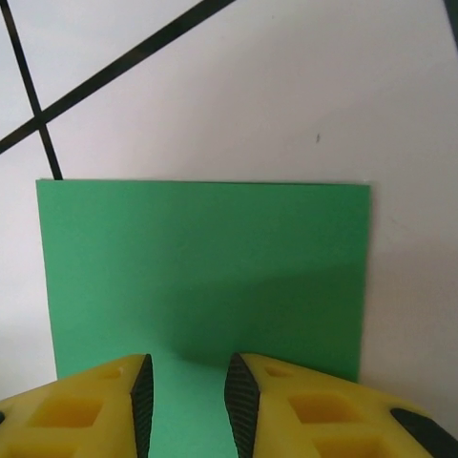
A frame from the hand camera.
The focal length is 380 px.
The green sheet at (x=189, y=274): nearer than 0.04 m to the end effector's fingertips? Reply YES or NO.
YES.

